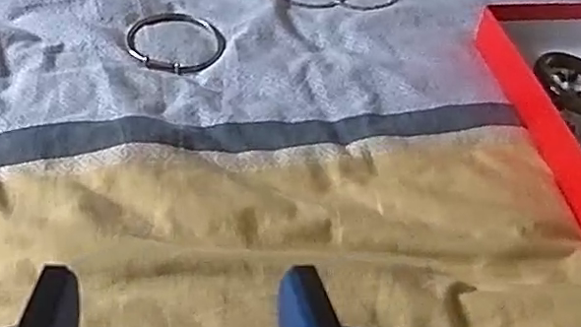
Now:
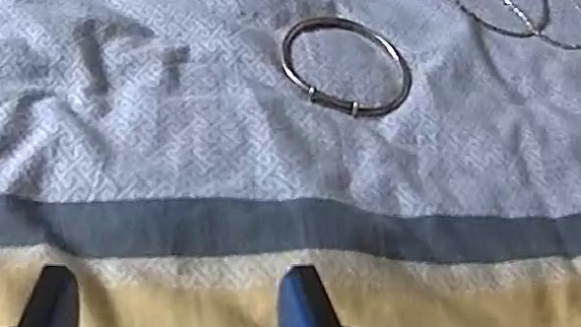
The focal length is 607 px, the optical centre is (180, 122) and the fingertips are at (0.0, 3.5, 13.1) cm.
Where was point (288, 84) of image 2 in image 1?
[129, 58]
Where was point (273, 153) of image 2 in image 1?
[109, 95]
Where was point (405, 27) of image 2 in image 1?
[224, 12]
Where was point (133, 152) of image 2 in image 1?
[20, 105]
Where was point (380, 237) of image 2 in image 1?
[179, 136]
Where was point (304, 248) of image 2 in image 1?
[123, 144]
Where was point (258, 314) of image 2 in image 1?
[93, 186]
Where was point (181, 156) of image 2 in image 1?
[50, 103]
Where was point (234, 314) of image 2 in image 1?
[77, 185]
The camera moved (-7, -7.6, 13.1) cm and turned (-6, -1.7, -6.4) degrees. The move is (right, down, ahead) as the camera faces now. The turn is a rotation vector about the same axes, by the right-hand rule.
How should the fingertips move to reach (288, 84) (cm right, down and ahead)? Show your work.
Match in image 1: (129, 58)
Lens distortion: small
With the camera's turn undone = (129, 58) rotated by (6, 1.7, 6.4) degrees = (158, -11)
Shift in x = 158 - 288 = -130 px
Pixels from centre = 158 - 180 = -22 px
Depth = (focal length * move right - pixels from centre * move ahead) / shift = (607 * (-7) - (-22) * 13.1) / (-130) = (-4249 - (-288.2)) / (-130) = -3960.8 / (-130) = 30.5 cm
Right of the camera = (x - centre x) * depth / focal length = (288 - 180) * 30.5 / 607 = 5.4 cm
Down from the camera = (y - centre y) * depth / focal length = (84 - 122) * 30.5 / 607 = -1.9 cm
From the fingertips = (right, down, depth) - fingertips = (5.4, -1.9, 30.5) - (0.0, 3.5, 13.1) = (5.4, -5.4, 17.4) cm
Would closing now pinch that exact spot? no
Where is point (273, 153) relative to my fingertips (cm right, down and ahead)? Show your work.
Match in image 1: (109, 95)
Lens distortion: small
With the camera's turn undone = (109, 95) rotated by (6, 1.7, 6.4) degrees = (134, 24)
Shift in x = 134 - 273 = -139 px
Pixels from centre = 134 - 180 = -46 px
Depth = (focal length * move right - pixels from centre * move ahead) / shift = (607 * (-7) - (-46) * 13.1) / (-139) = (-4249 - (-602.6)) / (-139) = -3646.4 / (-139) = 26.2 cm
Right of the camera = (x - centre x) * depth / focal length = (273 - 180) * 26.2 / 607 = 4.0 cm
Down from the camera = (y - centre y) * depth / focal length = (153 - 122) * 26.2 / 607 = 1.3 cm
From the fingertips = (right, down, depth) - fingertips = (4.0, 1.3, 26.2) - (0.0, 3.5, 13.1) = (4.0, -2.2, 13.1) cm
Would closing now pinch that exact spot? no
